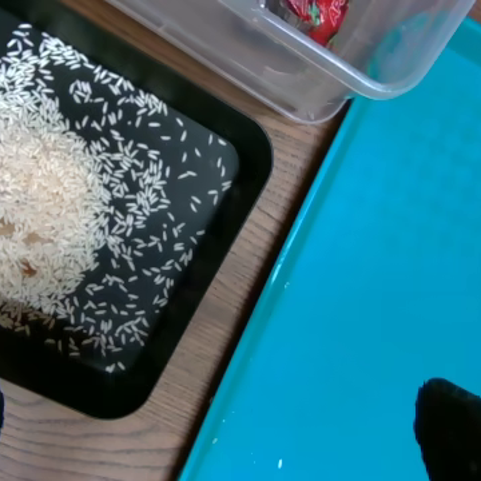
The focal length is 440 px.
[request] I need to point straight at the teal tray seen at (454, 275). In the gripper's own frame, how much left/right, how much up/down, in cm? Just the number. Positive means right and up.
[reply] (+17.0, -8.2)
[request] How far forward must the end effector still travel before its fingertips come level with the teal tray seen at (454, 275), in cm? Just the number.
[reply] 19.0
